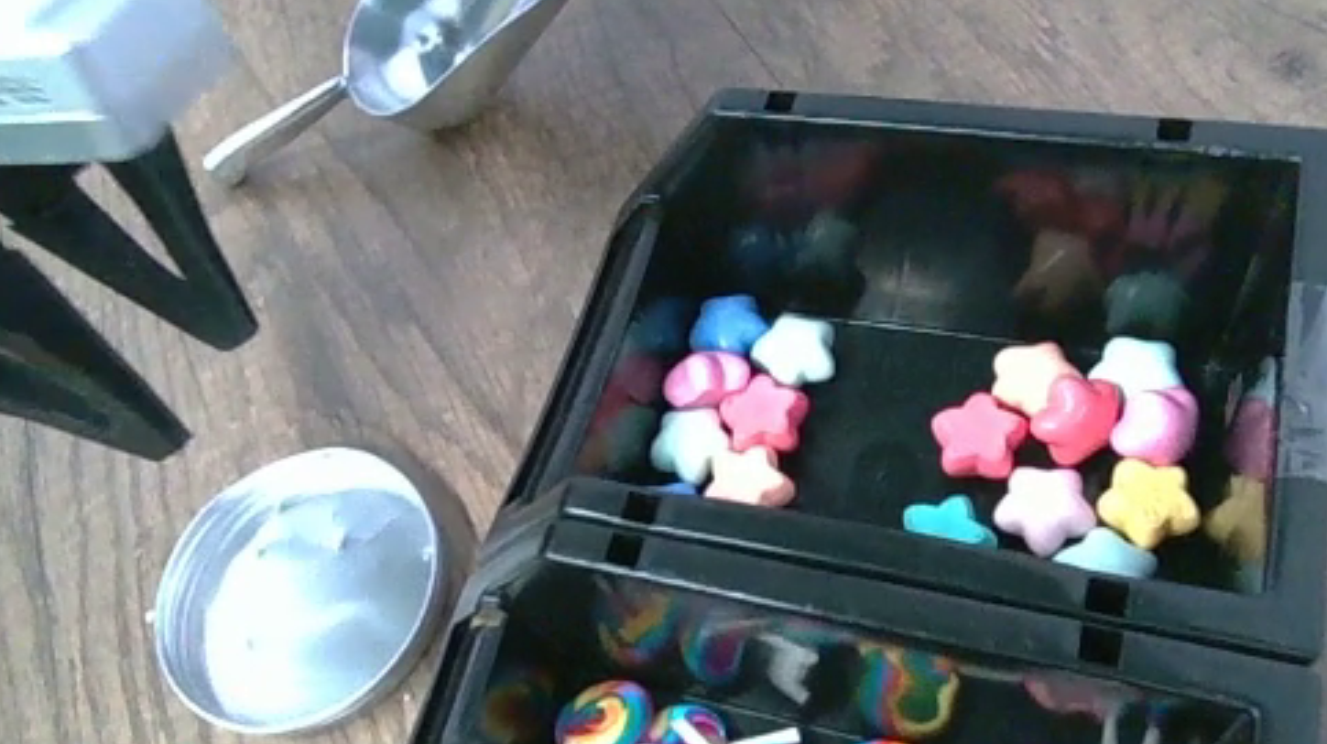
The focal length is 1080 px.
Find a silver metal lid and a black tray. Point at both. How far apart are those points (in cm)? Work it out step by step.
Silver metal lid: pixel (303, 586), depth: about 31.7 cm
Black tray: pixel (913, 267), depth: about 29.0 cm
Offset in the image plane: about 19.6 cm
Depth offset = 31.7 - 29.0 = 2.7 cm
Total distance = sqrt(offset in the image plane^2 + depth offset^2) = sqrt(19.6^2 + 2.7^2) = 19.8 cm
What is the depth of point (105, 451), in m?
0.358
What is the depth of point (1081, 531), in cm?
26.5
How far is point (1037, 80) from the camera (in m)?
0.350
